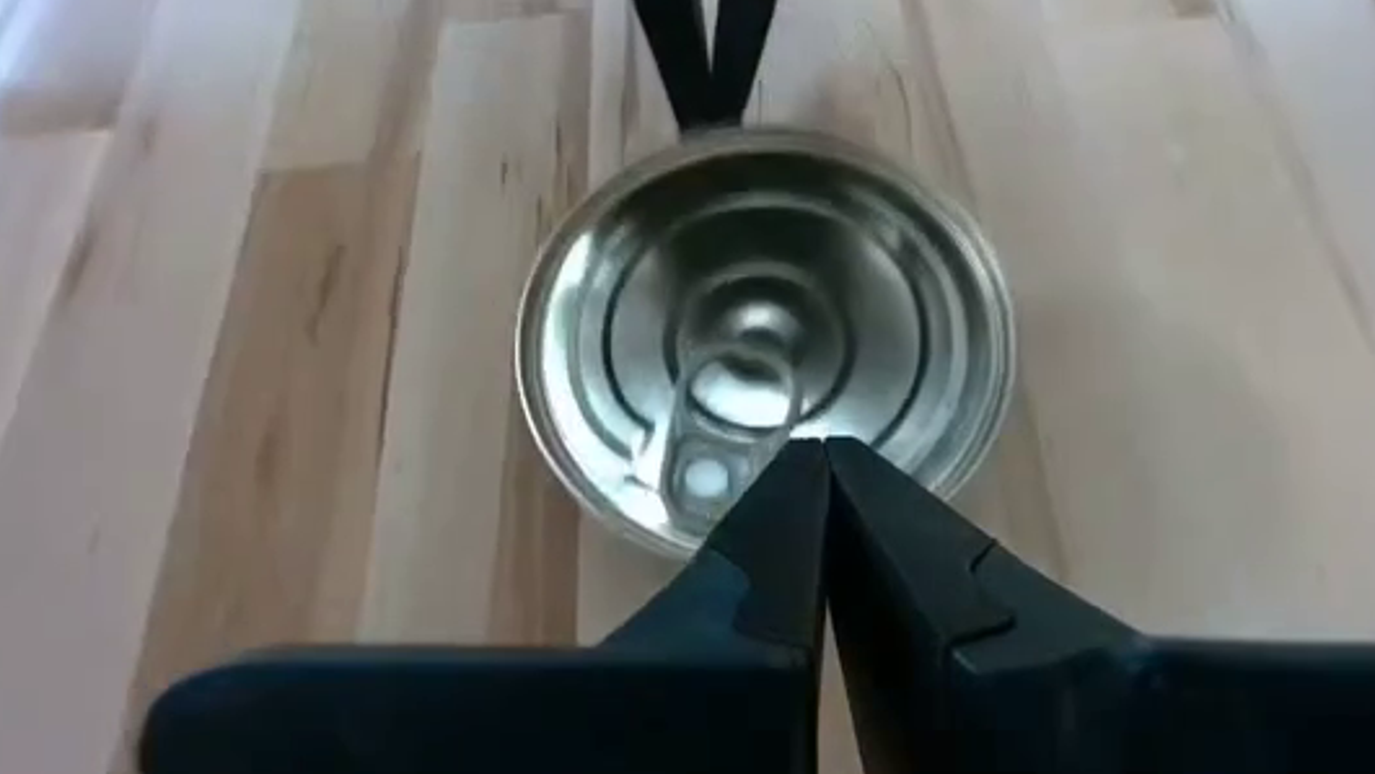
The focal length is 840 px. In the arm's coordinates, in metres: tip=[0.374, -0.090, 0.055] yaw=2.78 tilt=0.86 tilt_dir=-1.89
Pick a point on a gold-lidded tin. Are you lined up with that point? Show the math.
Gold-lidded tin: pixel (762, 275)
Going straight down, the gripper lands at: (822, 591)
Offset right in the image ≈ -0.009 m
Offset up in the image ≈ 0.045 m
Image right, in the arm's axes = (cos(yaw), sin(yaw)) = (cos(2.78), sin(2.78)) = (-0.935, 0.354)
Image up, in the arm's axes = (-sin(yaw), cos(yaw)) = (-0.354, -0.935)
Move = offset right × image right + offset up × image up = -0.009 × (-0.935, 0.354) + 0.045 × (-0.354, -0.935) = (-0.008, -0.045) m
Goal = tip + move = (0.374, -0.090) + (-0.008, -0.045) = (0.366, -0.135) m
Distance to move = √((-0.008)² + (-0.045)²) = 0.046 m
Lined up (within 0.02 m)? 0.046 ≥ 0.02, so no
